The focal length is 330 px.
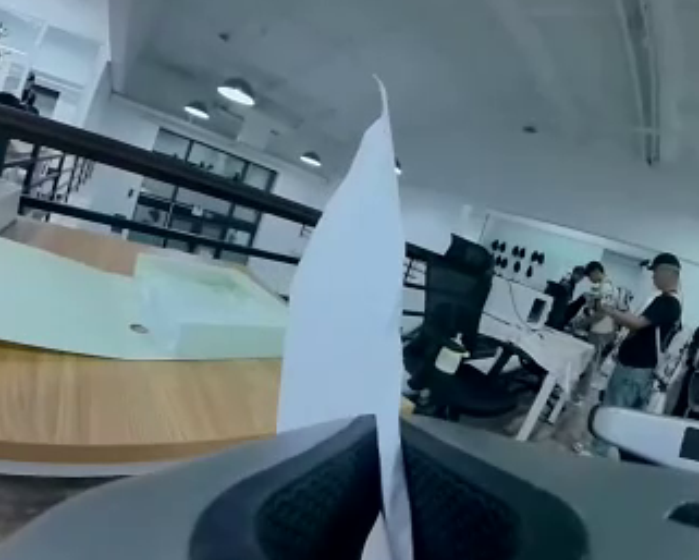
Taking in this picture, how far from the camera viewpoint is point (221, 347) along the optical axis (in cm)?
45.6

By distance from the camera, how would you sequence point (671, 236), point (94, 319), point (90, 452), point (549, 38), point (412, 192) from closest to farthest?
point (90, 452), point (94, 319), point (549, 38), point (671, 236), point (412, 192)

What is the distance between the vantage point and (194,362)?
429mm

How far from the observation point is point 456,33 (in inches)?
119.88

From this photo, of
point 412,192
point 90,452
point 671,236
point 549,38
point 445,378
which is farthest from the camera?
point 412,192

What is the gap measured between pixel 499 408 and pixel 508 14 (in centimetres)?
352.0

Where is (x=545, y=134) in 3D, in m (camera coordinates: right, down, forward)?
(3.146, -2.343, 4.520)

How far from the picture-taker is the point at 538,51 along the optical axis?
282.6 centimetres

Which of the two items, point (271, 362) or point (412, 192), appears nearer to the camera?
point (271, 362)

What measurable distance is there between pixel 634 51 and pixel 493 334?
9.708 ft

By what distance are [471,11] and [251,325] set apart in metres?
3.782

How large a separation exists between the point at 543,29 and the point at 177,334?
3977 mm

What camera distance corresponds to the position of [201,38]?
153.04 inches

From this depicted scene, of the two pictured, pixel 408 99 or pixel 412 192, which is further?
pixel 412 192

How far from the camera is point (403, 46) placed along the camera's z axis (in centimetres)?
354.3

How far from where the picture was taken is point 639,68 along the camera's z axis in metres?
2.153

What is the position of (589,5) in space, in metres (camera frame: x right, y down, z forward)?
(2.112, -2.438, 1.959)

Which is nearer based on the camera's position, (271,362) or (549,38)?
(271,362)

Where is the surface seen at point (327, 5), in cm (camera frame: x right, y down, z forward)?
(-28.4, -312.2, 307.9)

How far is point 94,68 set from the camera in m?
3.263

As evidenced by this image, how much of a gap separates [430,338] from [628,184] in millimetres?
4702

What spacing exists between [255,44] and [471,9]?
2999 millimetres

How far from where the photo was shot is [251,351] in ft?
1.626
